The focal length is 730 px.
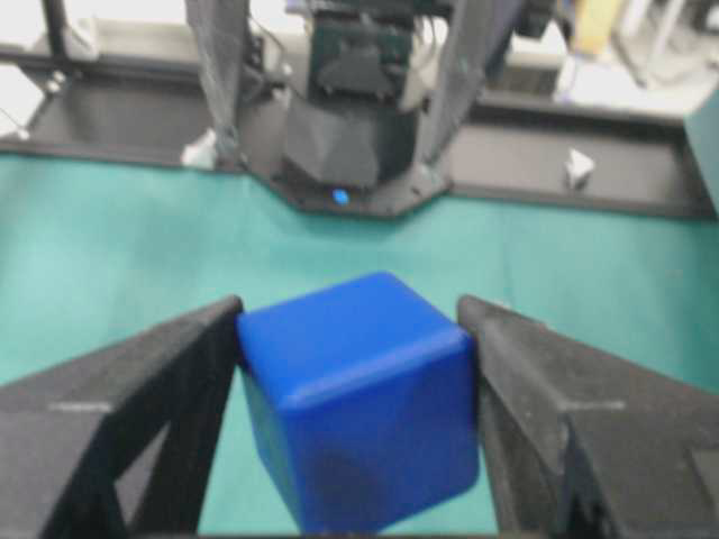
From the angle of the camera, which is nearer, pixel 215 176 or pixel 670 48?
pixel 215 176

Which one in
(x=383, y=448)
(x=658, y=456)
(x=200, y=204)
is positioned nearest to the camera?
(x=658, y=456)

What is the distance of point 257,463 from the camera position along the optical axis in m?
0.471

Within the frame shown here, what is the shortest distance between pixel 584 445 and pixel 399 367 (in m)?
0.038

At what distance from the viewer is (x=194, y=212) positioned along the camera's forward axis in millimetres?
618

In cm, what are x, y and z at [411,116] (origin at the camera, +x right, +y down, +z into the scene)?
(4.8, -13.9, 61.5)

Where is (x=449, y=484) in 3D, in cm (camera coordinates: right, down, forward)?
(1.8, 3.8, 13.6)

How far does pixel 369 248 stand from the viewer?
61.4 cm

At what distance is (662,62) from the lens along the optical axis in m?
1.759

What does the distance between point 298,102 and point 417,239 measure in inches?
6.01

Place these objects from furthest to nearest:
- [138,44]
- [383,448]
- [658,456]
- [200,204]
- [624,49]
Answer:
[624,49] → [138,44] → [200,204] → [383,448] → [658,456]

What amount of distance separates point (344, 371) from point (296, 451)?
0.015m

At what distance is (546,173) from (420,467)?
2.001ft

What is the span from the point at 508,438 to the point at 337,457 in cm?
3.0

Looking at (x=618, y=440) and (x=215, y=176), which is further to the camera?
(x=215, y=176)

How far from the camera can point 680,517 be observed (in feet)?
0.252

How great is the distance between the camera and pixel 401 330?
0.126 metres

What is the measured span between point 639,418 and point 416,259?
1.724ft

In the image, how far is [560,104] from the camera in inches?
29.64

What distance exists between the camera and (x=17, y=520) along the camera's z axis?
0.080 meters

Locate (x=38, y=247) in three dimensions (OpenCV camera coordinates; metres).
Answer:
(-0.246, -0.026, 0.570)

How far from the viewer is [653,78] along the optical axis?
5.574ft

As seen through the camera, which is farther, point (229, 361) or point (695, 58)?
point (695, 58)
